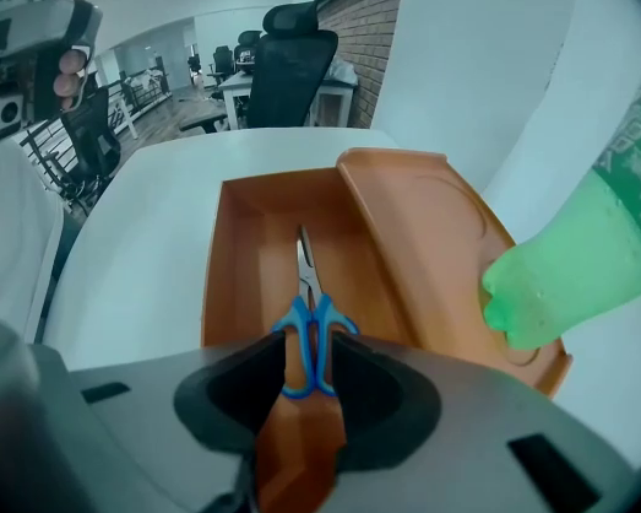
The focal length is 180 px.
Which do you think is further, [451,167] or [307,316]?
[451,167]

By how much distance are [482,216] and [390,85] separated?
42.3cm

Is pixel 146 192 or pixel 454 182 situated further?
pixel 146 192

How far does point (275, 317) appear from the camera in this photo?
14.7cm

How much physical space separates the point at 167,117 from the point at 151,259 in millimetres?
4198

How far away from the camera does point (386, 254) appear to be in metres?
0.11

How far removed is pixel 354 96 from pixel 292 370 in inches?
50.96

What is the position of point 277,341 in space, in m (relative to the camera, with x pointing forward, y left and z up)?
(0.100, 0.024, -0.049)

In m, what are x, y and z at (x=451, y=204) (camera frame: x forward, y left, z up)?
(0.146, -0.120, 0.046)

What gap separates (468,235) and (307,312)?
146 mm

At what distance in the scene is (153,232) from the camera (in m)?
0.18

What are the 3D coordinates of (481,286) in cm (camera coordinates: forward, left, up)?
(10.4, -10.9, -2.2)

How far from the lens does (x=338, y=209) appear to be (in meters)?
0.21

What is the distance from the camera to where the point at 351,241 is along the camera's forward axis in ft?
0.62

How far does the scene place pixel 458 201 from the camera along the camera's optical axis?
149 millimetres

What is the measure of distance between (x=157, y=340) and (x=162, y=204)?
0.605ft

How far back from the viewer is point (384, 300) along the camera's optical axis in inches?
6.31

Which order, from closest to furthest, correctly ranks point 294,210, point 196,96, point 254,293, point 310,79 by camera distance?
1. point 254,293
2. point 294,210
3. point 310,79
4. point 196,96

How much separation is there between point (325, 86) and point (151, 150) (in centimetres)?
101.2

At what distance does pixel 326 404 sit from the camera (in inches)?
4.58

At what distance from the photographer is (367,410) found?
0.08 m

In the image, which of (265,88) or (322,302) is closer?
(322,302)

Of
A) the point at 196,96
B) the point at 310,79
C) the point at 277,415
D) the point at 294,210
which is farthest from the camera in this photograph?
the point at 196,96
